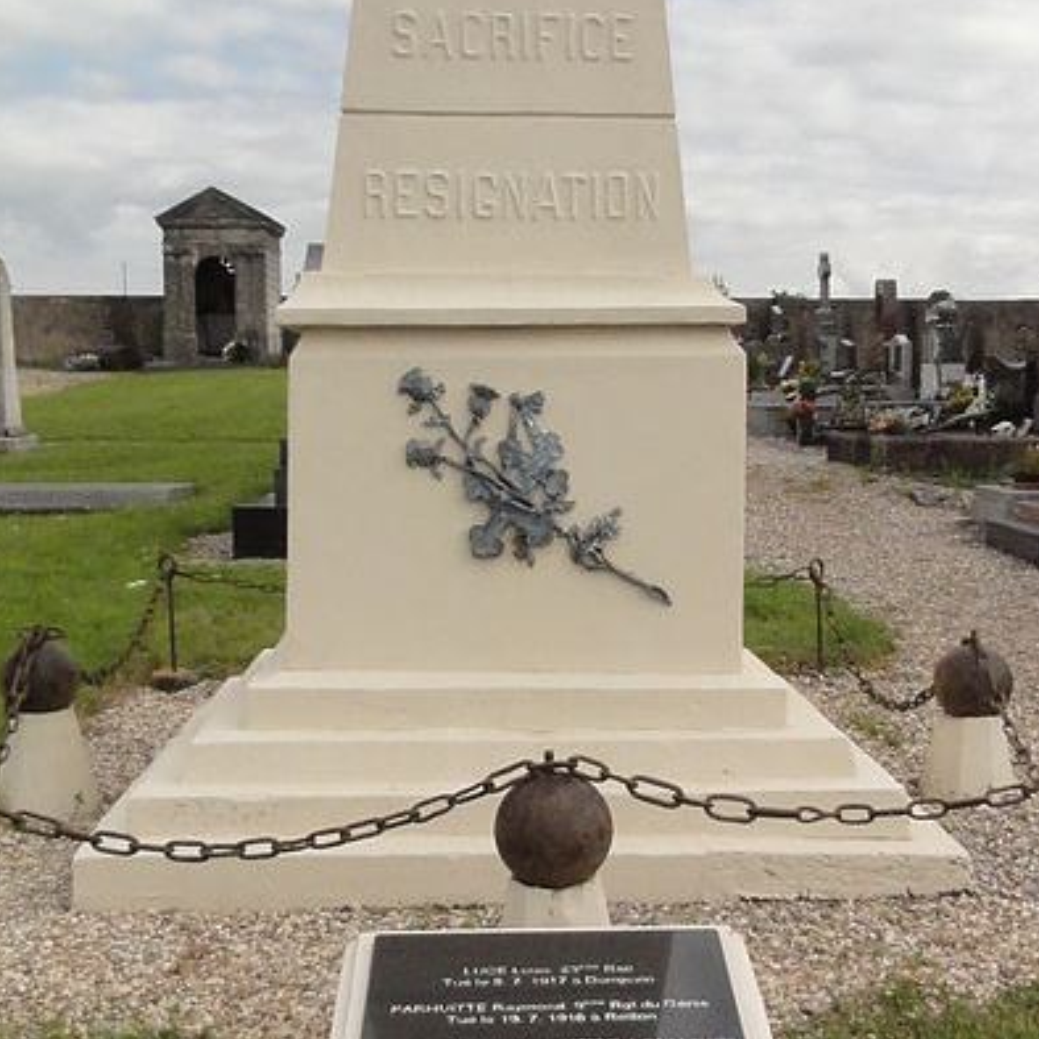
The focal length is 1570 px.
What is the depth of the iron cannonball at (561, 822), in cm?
343.9
